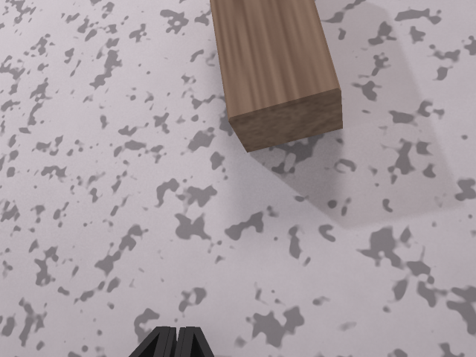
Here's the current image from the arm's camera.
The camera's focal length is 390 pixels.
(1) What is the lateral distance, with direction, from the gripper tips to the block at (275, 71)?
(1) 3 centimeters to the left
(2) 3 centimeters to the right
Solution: 2
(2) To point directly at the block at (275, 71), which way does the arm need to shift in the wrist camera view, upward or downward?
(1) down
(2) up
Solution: 2
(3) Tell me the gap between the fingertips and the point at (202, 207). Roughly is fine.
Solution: 4 centimeters
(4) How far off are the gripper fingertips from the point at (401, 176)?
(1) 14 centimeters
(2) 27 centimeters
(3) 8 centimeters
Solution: 3
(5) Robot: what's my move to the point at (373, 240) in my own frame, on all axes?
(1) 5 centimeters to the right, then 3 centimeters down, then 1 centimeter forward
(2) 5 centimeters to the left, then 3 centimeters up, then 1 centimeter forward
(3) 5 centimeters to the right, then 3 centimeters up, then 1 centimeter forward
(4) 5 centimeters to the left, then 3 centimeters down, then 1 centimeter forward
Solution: 3
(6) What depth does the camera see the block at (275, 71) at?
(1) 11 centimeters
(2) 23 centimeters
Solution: 1
